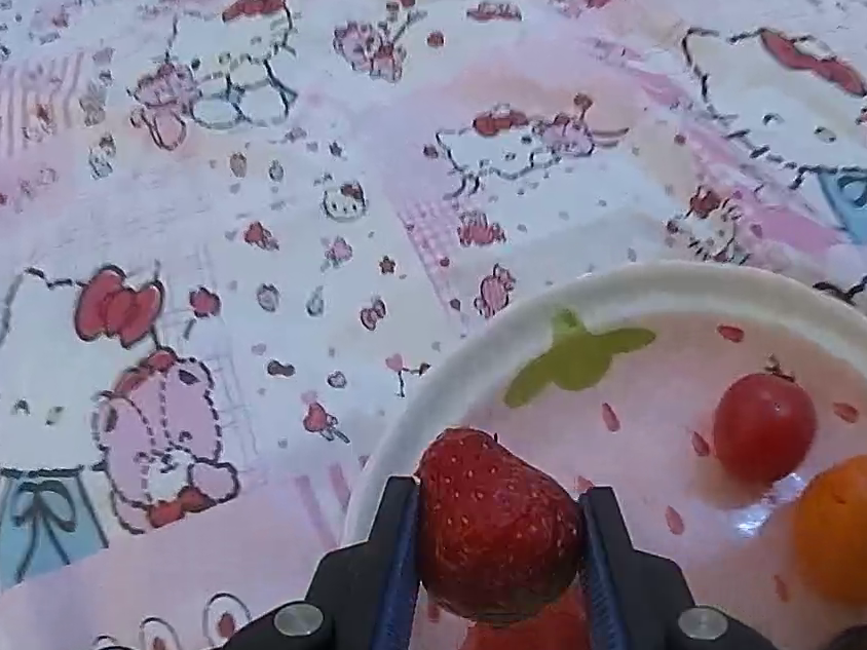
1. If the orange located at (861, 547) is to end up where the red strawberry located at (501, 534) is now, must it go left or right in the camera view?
left
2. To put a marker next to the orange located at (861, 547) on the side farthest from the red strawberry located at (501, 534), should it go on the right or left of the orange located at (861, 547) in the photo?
right
